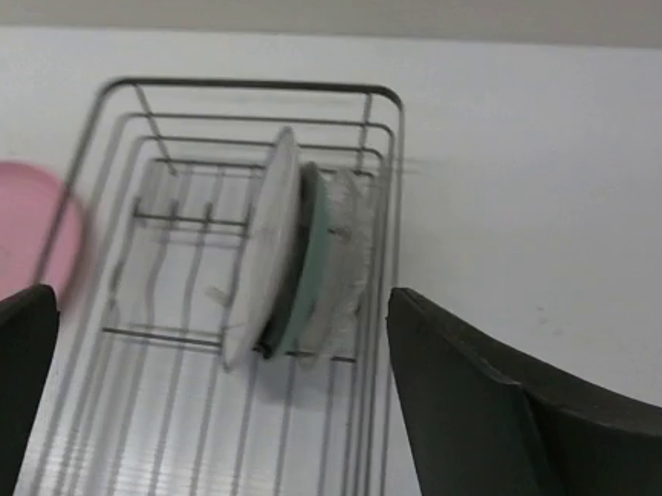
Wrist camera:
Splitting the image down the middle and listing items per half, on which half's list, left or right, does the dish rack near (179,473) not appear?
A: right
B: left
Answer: A
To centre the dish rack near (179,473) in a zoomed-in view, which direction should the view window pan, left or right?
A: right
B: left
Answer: B
